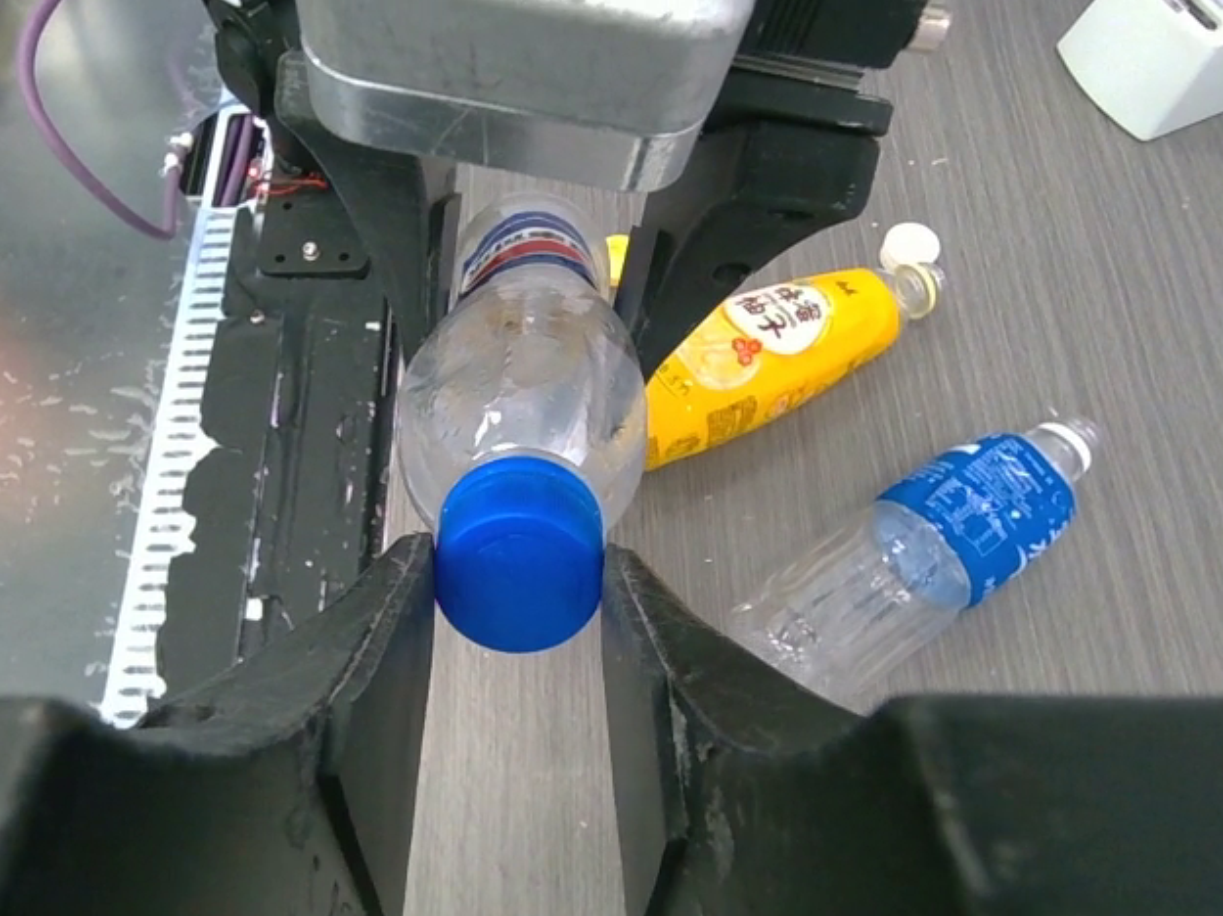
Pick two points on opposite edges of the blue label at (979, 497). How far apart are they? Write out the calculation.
Real size ≈ 6.1 cm
Endpoints: (942, 454), (1032, 558)
Size in pixels = sqrt((1032 - 942)^2 + (558 - 454)^2) = 138 px
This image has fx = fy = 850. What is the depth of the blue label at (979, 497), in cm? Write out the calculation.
Depth = focal length * real size / size in pixels = 850 * 6.1 / 138 = 37.6 cm
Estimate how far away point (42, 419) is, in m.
0.492
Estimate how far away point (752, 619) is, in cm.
38.4
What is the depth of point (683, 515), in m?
0.453
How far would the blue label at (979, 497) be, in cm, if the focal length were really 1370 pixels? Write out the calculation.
Depth = focal length * real size / size in pixels = 1370 * 6.1 / 138 = 60.6 cm
